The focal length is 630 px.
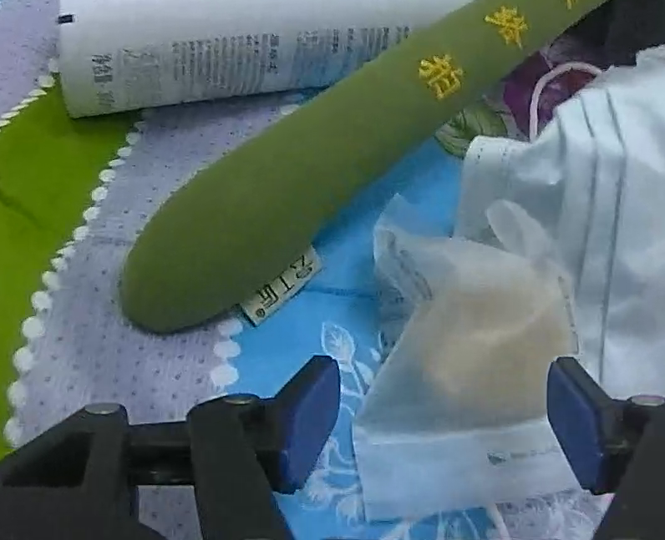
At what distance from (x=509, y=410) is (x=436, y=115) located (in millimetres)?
99

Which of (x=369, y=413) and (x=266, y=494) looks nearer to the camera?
(x=266, y=494)

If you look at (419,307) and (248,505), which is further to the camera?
(419,307)

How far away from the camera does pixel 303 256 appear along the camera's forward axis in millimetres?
202

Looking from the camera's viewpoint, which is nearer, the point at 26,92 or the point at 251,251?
the point at 251,251

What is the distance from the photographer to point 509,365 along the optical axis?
176mm

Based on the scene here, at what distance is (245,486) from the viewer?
77mm

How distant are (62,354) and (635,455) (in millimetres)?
136

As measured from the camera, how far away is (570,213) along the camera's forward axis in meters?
0.186

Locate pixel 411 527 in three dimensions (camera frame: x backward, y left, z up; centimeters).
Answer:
(-16.4, -2.0, -7.3)

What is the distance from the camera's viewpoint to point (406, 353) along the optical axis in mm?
173

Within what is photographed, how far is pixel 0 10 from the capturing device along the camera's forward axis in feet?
0.781

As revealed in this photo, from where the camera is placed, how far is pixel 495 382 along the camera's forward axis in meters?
0.176

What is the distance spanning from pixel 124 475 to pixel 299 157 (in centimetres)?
12.5

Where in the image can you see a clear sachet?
[474,344]

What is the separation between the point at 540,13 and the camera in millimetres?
213

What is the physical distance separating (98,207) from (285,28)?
0.094 m

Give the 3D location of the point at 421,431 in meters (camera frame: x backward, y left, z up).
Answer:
(-0.179, -0.025, -0.048)
